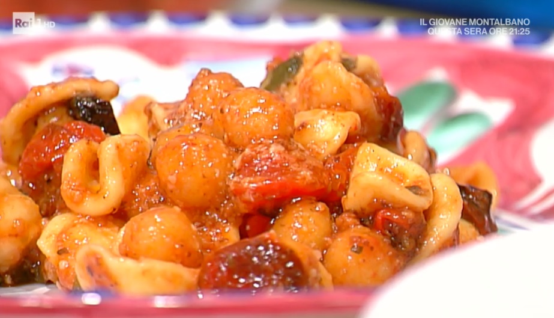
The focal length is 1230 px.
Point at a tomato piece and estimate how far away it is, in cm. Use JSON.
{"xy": [254, 267], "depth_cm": 25.2}
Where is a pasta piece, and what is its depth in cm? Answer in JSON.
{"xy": [130, 274], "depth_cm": 25.6}
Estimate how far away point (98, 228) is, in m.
0.28
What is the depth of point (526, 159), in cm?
38.0
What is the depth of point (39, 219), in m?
0.29
